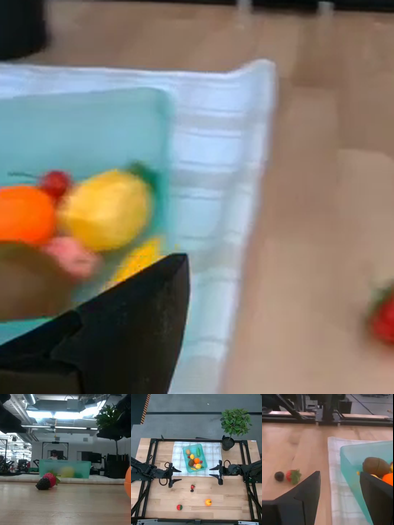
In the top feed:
(1) Give me the range from the camera to the spot at <371, 38>. Measure in inches. No need to be exact. Spell it out.
Solution: twenty-one inches
(2) Check: the lemon @ <106, 207> nearer than 21 inches to camera? Reply YES or NO.
Solution: YES
(3) Which is farther from the spot the photo was taken from, the spot at <348, 299> or the spot at <387, 205>?
Solution: the spot at <387, 205>
(4) Tell me the distance from the viewpoint to the spot at <192, 223>. Measure in inches. No need to be exact. Spell it out.
Solution: thirteen inches
(5) distance from camera to the spot at <290, 263>, in inches? No need to be exact. Spell it out.
Solution: twelve inches
(6) How far does the lemon @ <106, 207> sit from the spot at <236, 326>, in inches? No need to be exact. Spell it out.
Solution: four inches
(7) What's the depth to the spot at <26, 243>, in inches? No need to be exact. Spell it out.
Solution: twelve inches
(8) Report the depth value at the spot at <236, 326>. Measure in inches. No need to be exact. Spell it out.
Solution: eleven inches
